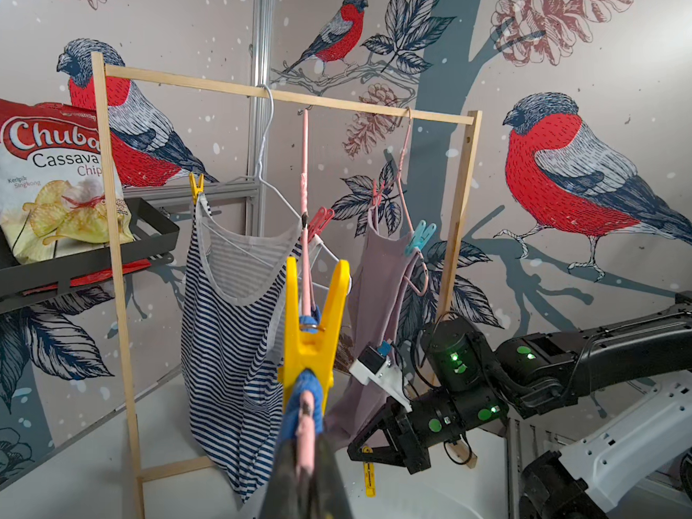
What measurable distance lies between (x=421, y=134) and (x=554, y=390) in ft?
1.82

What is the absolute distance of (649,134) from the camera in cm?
68.8

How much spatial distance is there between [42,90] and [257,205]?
22.11 inches

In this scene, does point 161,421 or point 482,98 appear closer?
point 161,421

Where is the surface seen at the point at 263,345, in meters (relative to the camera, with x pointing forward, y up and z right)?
(0.536, -0.124, -0.130)

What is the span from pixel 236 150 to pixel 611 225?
828 millimetres

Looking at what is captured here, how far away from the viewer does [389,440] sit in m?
0.47

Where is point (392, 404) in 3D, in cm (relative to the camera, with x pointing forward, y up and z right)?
(48.1, -17.8, 5.6)

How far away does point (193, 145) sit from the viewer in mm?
772

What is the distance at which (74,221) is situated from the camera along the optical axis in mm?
449

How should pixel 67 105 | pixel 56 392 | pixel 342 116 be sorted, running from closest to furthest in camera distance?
pixel 67 105
pixel 56 392
pixel 342 116

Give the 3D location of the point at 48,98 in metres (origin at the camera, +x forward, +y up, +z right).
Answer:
(0.491, 0.239, -0.471)

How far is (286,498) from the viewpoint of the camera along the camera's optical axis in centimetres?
7.1

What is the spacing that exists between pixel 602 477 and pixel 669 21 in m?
0.67

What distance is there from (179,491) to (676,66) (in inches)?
41.11

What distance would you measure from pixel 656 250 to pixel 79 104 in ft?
3.43

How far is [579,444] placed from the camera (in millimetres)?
541

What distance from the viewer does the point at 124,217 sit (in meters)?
0.51

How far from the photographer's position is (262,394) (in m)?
0.56

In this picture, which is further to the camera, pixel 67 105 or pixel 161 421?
pixel 161 421

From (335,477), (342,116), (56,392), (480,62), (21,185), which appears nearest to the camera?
(335,477)

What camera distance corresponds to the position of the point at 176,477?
0.57 meters

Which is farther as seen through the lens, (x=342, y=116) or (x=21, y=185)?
(x=342, y=116)
